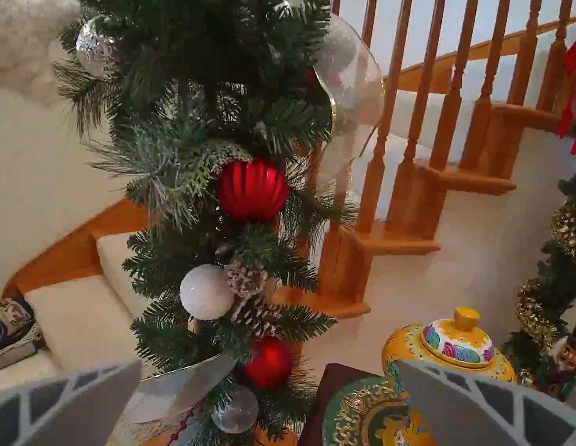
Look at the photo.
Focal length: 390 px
(1) Please estimate how far the point at (201, 393) lies from the silver ball at (95, 47). I need it in cm. Return JSON.
Solution: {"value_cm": 45.5}
(2) Please estimate how far the point at (256, 230) lies from the point at (163, 8). I need it in cm. Return JSON.
Solution: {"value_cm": 24.0}
(3) Please estimate how far the point at (195, 73) lies from the point at (471, 398). I need it in cm. Return JSON.
Solution: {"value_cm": 39.3}
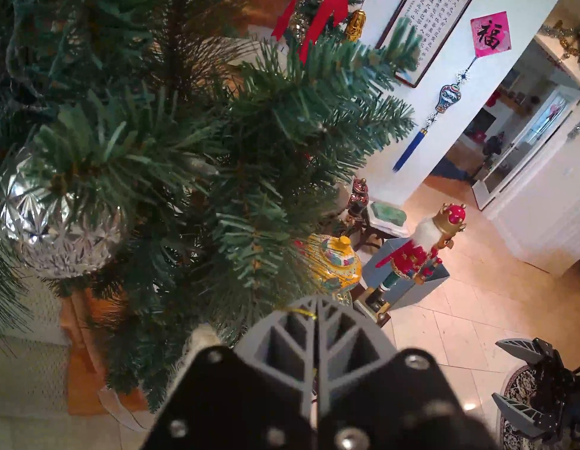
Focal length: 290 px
(4) Please estimate how far the faceted silver ball at (58, 214) lies from the point at (434, 16). I need it in cm. Return JSON.
Solution: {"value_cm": 173.3}
(5) Please estimate how far the point at (504, 303) lies from the point at (356, 17). I need it in cm. Return JSON.
Solution: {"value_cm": 273.7}
(6) Please estimate how far the point at (347, 287) lies from the point at (263, 373). I need it in cm. Return JSON.
Solution: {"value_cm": 54.7}
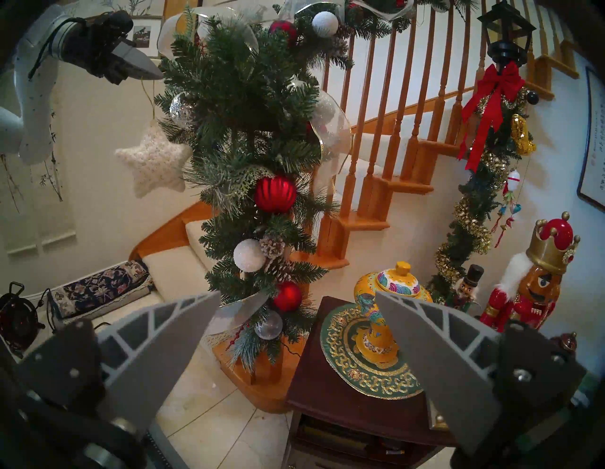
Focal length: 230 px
(7) Please estimate how far the green pine garland at (241, 130) lies from the silver ball at (180, 109). I need it in cm. Return JSON.
Solution: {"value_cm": 13.0}
(8) Please estimate how far the point at (239, 251) lies from the point at (191, 365). I need it in cm. Return JSON.
Solution: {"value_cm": 97.5}
(9) Please estimate how far the point at (229, 407) lies from the point at (114, 259). I need it in cm. Return JSON.
Solution: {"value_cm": 129.8}
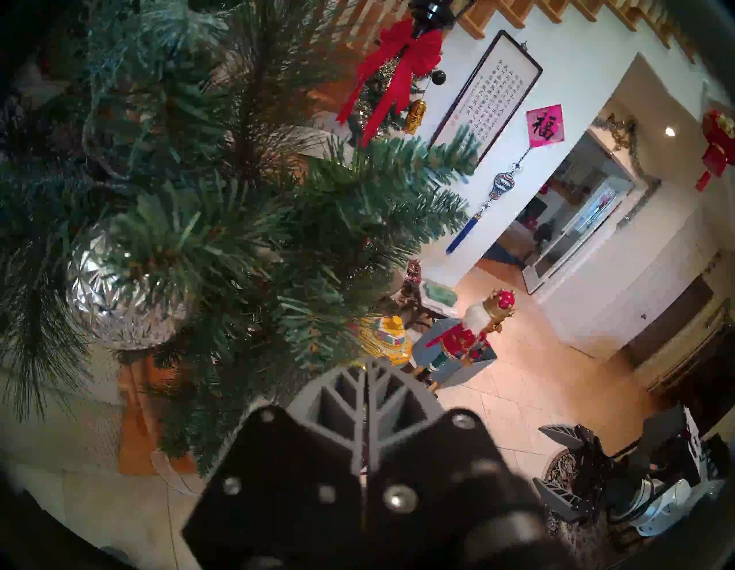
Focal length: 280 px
(10) Please estimate how far the faceted silver ball at (118, 289) lies from the point at (346, 194). I need it in cm. Return JSON.
Solution: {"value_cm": 12.5}
(11) Please estimate how far the point at (402, 233) lies from the point at (535, 246). I need it in cm. Return JSON.
Solution: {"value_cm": 456.7}
(12) Please estimate how far the point at (554, 105) lies from the point at (557, 116). I need it in cm. Return JSON.
Solution: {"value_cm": 6.5}
